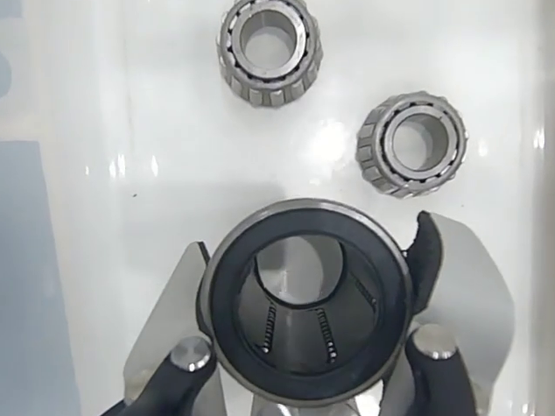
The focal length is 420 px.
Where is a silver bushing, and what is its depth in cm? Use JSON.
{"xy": [270, 52], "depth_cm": 15.0}
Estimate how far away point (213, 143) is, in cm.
16.2
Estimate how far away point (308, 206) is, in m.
0.100
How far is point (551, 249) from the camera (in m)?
0.162
